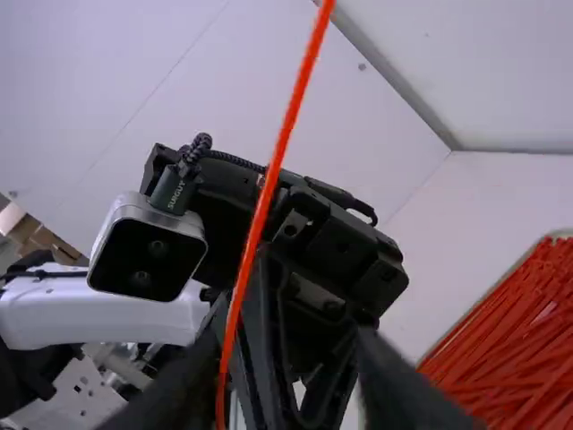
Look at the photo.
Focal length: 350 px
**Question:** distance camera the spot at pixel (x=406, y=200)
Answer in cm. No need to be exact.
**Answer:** 88 centimetres

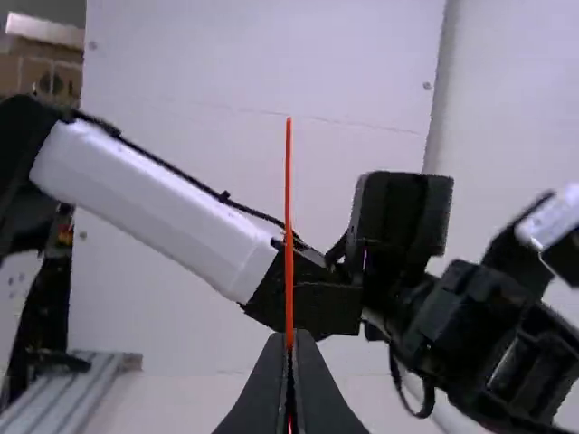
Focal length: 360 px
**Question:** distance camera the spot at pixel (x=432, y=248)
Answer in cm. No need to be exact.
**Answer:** 24 centimetres

